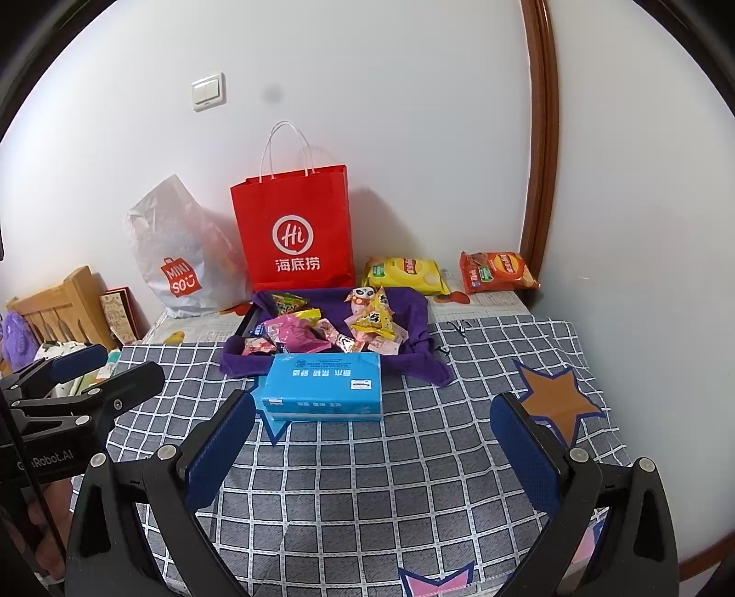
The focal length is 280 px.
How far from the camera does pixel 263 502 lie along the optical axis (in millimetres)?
260

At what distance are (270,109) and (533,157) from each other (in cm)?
64.3

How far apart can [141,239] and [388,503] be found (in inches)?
25.28

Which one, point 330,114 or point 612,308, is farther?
point 330,114

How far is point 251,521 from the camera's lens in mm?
241

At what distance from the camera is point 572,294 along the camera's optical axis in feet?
1.790

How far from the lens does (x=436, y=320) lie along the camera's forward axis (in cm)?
54.6

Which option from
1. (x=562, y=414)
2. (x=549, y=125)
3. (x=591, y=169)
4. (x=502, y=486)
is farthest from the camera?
(x=549, y=125)

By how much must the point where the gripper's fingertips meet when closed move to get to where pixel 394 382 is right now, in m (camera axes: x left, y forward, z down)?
(-0.031, 0.292, 0.069)

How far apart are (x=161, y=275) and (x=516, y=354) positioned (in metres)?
0.755

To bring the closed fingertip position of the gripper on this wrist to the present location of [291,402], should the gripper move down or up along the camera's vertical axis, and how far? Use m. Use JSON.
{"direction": "down", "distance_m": 0.076}

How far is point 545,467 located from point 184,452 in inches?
4.23

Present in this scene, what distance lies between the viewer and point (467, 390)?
1.297ft

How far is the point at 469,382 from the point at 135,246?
2.347ft

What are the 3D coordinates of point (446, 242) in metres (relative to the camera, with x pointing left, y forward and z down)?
(-0.187, 0.695, -0.180)

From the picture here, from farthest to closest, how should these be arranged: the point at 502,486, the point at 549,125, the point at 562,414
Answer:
the point at 549,125
the point at 562,414
the point at 502,486

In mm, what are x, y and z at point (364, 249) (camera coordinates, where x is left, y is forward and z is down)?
(23, 694, -158)

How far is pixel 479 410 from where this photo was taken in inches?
14.38

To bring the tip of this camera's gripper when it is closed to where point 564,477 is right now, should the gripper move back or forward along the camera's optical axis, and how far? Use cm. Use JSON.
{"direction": "back", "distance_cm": 7.3}

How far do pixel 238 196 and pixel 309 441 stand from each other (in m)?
0.453

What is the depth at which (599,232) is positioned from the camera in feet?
1.397

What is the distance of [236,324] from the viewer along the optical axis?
0.552m

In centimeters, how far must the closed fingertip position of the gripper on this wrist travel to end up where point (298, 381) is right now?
25.1

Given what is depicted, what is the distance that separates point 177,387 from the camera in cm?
40.2

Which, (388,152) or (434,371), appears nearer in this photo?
(434,371)

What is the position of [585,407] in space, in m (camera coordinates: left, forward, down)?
(-0.330, 0.333, 0.147)
